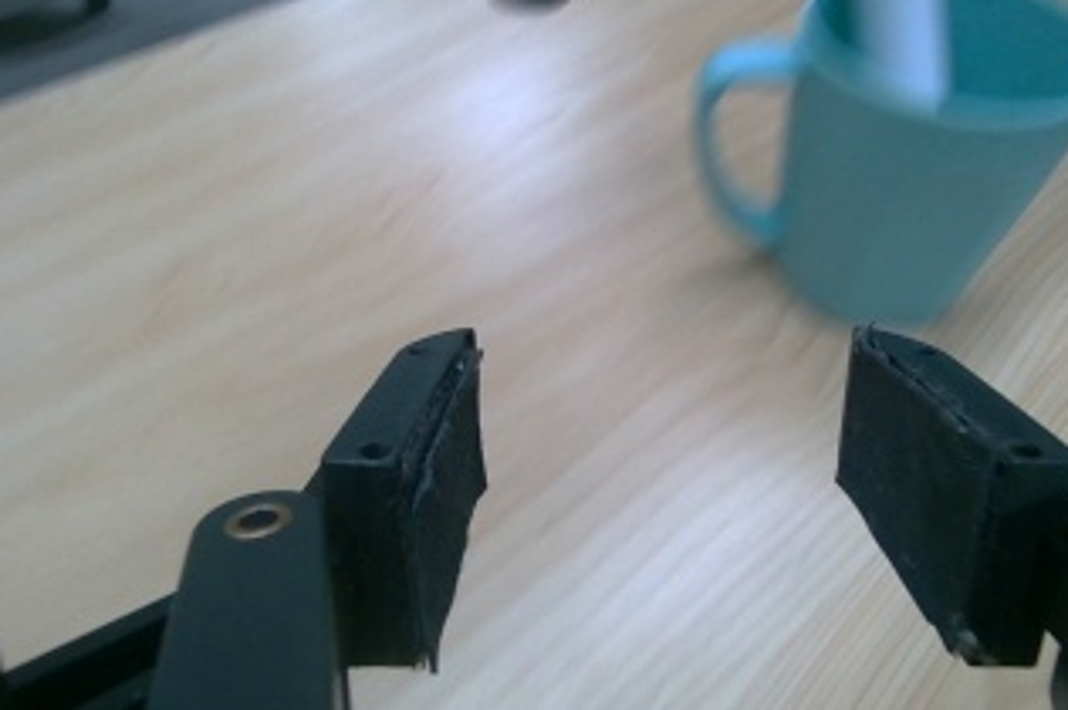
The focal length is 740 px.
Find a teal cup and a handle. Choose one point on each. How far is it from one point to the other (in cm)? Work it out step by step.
Teal cup: pixel (910, 180), depth ≈ 22.2 cm
Handle: pixel (755, 62), depth ≈ 23.4 cm
Offset in the image plane ≈ 6.0 cm
Depth offset = 23.4 - 22.2 = 1.2 cm
Straight-line distance = sqrt(offset in the image plane^2 + depth offset^2) = sqrt(6.0^2 + 1.2^2) = 6.1 cm
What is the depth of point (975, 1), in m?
0.245
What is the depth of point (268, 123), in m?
0.351
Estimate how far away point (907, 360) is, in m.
0.089
